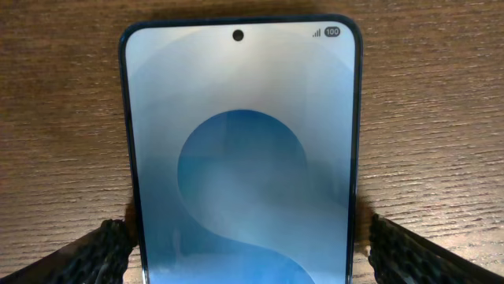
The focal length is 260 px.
The TCP, moving up or down in the tool frame to center on the phone at [242, 85], needs to go 53 millimeters up.
The left-right offset of the phone at [242, 85] with respect to the end effector is 2 millimeters to the left.
